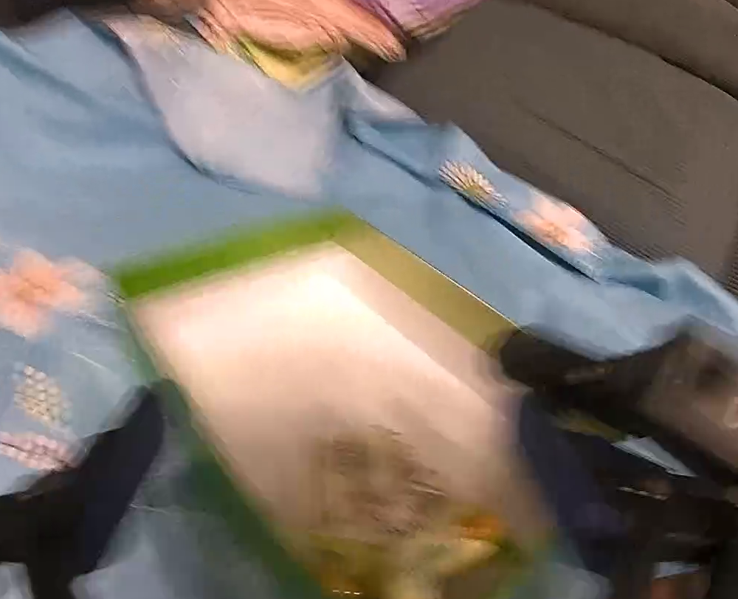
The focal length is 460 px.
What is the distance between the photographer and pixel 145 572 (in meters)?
0.173

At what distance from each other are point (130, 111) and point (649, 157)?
0.662m

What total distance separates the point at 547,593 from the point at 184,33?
67.1 cm

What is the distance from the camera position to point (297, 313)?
0.334 meters

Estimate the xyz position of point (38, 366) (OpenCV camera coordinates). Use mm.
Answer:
(-226, 51, 249)

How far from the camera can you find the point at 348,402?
27.6 centimetres

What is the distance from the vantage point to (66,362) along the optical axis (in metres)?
0.259

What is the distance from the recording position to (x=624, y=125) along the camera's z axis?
50.5 centimetres

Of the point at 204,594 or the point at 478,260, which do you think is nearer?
the point at 204,594

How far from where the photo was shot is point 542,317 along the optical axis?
0.379 meters

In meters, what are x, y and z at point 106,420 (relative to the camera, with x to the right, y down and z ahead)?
(-0.157, 0.077, 0.235)

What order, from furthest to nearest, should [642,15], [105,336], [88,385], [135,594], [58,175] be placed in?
[642,15]
[58,175]
[105,336]
[88,385]
[135,594]

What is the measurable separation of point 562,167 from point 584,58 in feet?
0.663

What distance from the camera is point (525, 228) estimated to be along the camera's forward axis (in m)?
0.492

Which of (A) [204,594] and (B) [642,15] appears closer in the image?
(A) [204,594]

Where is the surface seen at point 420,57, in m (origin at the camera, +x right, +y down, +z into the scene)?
(0.084, -0.372, 0.627)

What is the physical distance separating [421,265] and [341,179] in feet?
0.958

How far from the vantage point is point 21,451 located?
199 mm

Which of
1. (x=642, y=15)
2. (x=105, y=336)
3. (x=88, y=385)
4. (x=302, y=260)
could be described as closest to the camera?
(x=88, y=385)

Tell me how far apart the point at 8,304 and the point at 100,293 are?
85mm

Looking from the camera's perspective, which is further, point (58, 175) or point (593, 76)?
point (593, 76)

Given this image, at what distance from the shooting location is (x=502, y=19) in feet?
1.972

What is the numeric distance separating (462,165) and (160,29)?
409 millimetres
